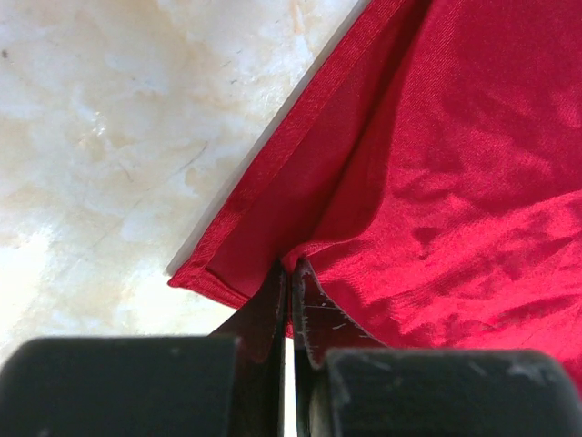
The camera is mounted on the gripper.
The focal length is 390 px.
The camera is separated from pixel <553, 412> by 3.0 centimetres.
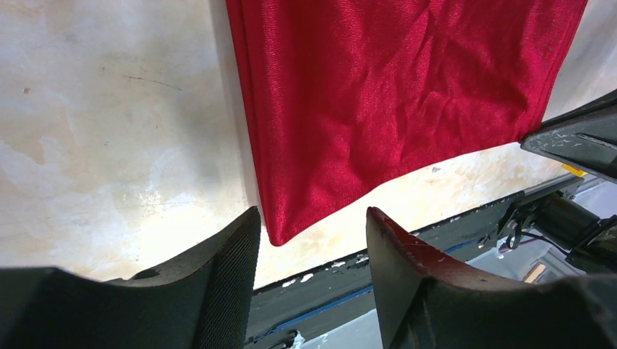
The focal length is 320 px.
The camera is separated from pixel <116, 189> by 13.6 centimetres.
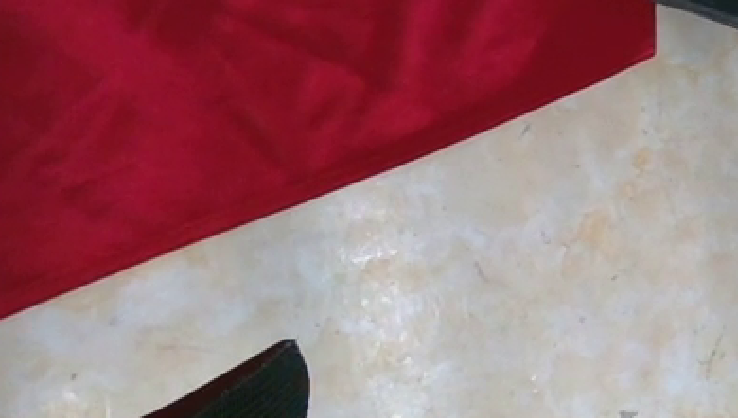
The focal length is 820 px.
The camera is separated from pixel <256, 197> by 33.4 centimetres.
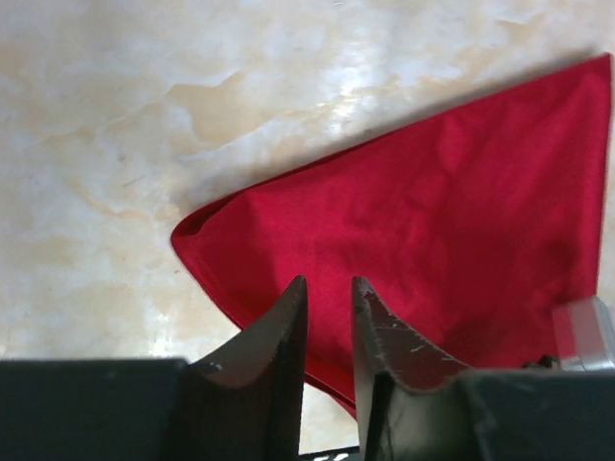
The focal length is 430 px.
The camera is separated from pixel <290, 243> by 22.2 centimetres.
